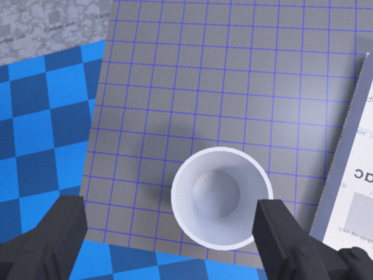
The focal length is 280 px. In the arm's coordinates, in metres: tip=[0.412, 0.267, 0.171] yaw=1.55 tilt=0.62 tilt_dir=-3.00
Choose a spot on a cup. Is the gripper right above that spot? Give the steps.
Cup: pixel (219, 196)
Where the gripper would land if it went straight down: (188, 197)
Offset right in the image ≈ 0.029 m
Offset up in the image ≈ 0.001 m
Image right, in the arm's axes = (cos(yaw), sin(yaw)) = (cos(1.55), sin(1.55)) = (0.021, 1.000)
Image up, in the arm's axes = (-sin(yaw), cos(yaw)) = (-1.000, 0.021)
Move = offset right × image right + offset up × image up = 0.029 × (0.021, 1.000) + 0.001 × (-1.000, 0.021) = (0.000, 0.029) m
Goal = tip + move = (0.412, 0.267) + (0.000, 0.029) = (0.412, 0.296) m
Length of the move = √(0.000² + 0.029²) = 0.029 m
Lined up (within 0.02 m)? 0.029 ≥ 0.02, so no
